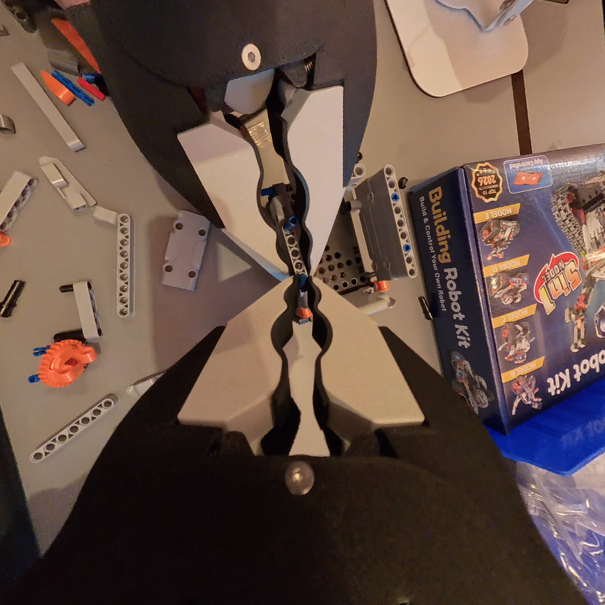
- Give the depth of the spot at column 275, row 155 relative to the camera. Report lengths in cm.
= 21.2
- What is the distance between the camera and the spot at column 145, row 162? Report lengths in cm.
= 18.5
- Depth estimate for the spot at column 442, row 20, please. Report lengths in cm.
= 25.2
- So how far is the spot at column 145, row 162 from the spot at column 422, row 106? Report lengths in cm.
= 26.0
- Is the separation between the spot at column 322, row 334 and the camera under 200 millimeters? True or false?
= true
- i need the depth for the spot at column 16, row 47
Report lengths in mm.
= 163
